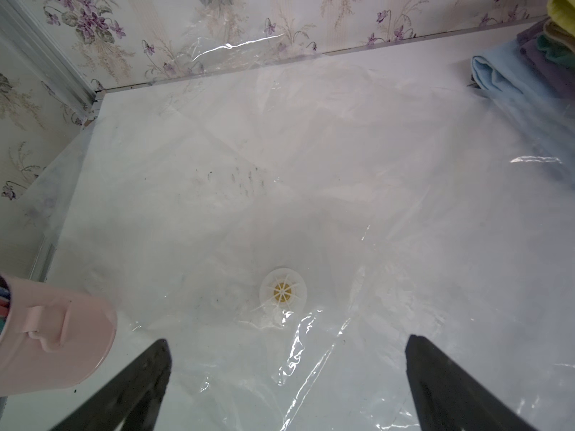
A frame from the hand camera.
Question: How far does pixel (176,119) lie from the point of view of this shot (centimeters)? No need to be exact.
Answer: 43cm

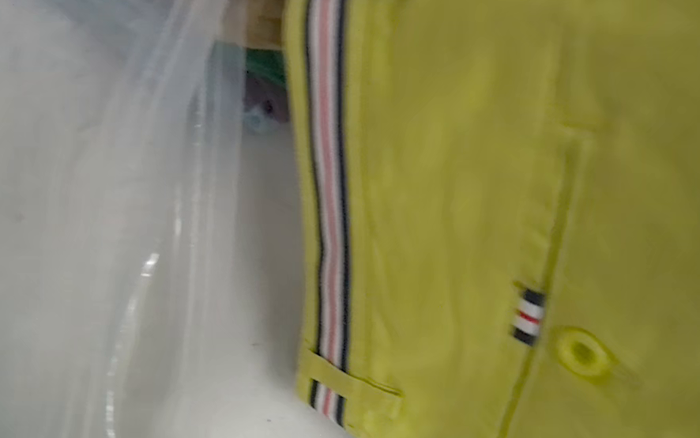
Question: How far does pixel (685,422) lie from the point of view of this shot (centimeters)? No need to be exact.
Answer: 14cm

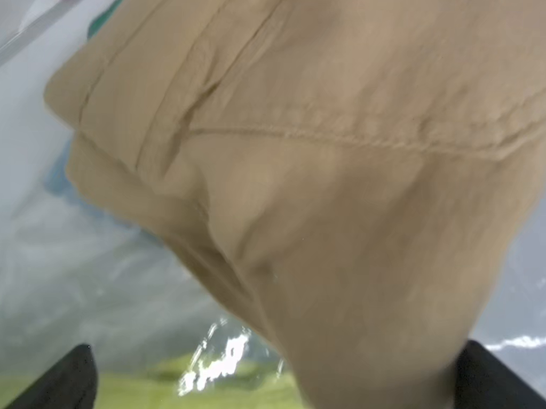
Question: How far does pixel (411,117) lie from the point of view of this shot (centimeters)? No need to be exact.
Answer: 10cm

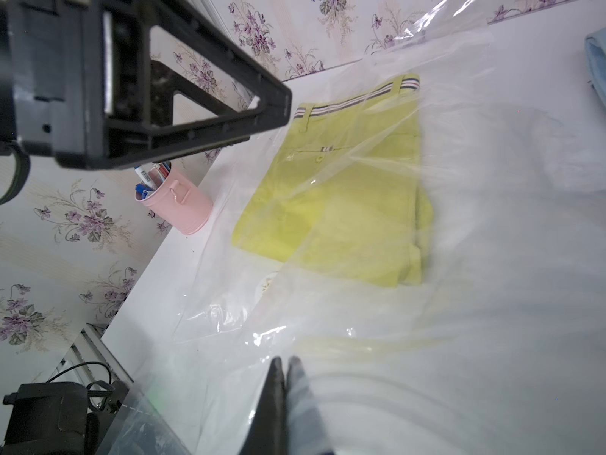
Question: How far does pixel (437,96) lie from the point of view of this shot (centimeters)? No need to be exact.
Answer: 41cm

